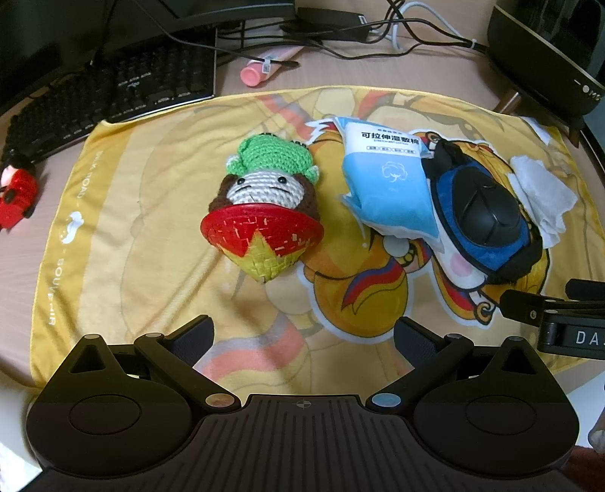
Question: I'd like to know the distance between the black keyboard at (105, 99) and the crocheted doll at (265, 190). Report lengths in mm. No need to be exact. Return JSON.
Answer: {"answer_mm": 310}

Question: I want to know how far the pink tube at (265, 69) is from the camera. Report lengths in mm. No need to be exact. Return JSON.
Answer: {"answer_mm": 289}

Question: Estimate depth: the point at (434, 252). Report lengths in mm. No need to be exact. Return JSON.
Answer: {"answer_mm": 218}

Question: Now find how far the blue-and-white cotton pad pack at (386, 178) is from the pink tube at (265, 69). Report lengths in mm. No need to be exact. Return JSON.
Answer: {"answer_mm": 218}

